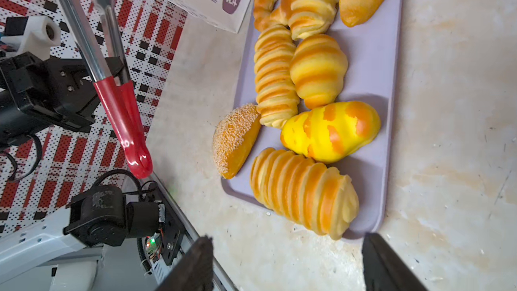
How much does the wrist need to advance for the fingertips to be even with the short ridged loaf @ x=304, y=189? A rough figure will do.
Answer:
12 cm
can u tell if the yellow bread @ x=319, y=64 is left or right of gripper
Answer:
right
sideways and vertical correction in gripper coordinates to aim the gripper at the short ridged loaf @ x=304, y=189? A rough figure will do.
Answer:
right: 2 cm / down: 8 cm
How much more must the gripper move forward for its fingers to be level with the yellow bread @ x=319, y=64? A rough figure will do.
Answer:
21 cm
